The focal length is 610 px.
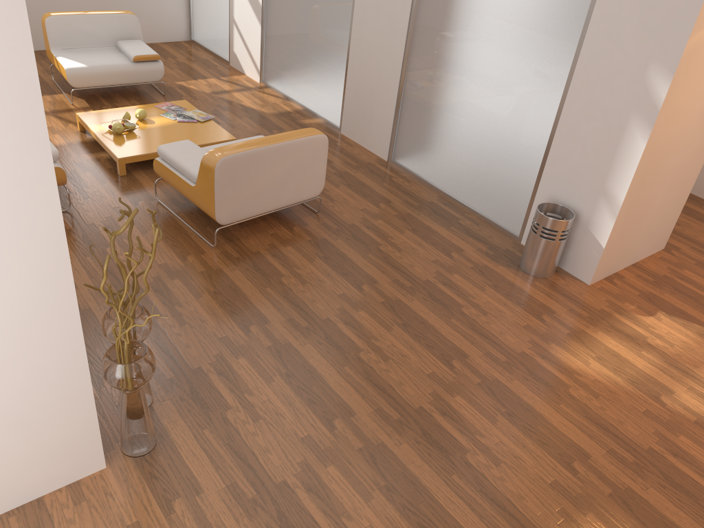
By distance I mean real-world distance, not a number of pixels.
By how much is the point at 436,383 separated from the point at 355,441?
60 centimetres

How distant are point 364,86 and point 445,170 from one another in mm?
1152

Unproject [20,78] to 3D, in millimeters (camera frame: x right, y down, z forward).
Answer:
(-880, -492, 1620)

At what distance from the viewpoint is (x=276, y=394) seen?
9.82 ft

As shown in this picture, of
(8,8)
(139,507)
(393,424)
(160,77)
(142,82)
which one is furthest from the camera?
(142,82)

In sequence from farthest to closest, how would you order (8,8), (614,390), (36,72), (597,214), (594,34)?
(597,214) > (594,34) > (614,390) > (36,72) > (8,8)

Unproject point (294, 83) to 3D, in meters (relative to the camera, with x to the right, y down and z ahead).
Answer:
(-0.60, -1.88, 6.36)

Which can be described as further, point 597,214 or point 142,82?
point 142,82

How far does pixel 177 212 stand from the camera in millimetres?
4334

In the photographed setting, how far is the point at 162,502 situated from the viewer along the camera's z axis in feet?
8.02

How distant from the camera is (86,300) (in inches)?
135

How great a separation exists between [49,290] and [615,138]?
323cm

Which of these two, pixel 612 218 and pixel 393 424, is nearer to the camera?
pixel 393 424

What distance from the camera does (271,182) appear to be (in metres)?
4.02

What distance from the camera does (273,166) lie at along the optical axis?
13.0 feet

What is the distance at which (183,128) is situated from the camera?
5.19 m

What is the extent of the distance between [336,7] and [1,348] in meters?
4.48

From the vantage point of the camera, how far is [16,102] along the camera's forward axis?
164 centimetres

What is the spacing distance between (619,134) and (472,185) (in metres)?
1.28

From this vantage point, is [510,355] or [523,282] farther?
[523,282]

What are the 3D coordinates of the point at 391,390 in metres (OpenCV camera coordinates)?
(0.20, 0.64, 3.11)

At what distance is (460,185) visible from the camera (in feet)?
16.0

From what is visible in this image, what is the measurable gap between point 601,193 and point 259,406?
2.52 meters
